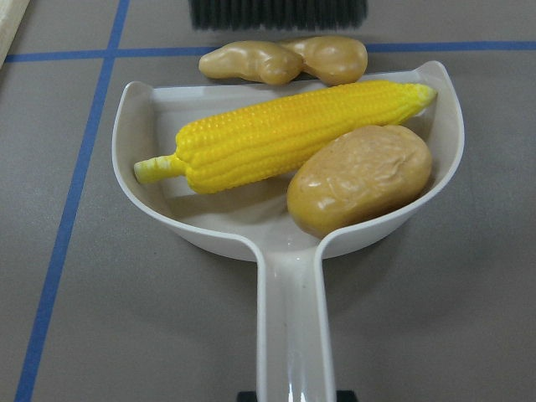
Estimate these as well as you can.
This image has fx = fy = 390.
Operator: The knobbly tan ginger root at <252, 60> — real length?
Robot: 8.2 centimetres
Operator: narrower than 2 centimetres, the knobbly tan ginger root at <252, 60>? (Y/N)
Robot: N
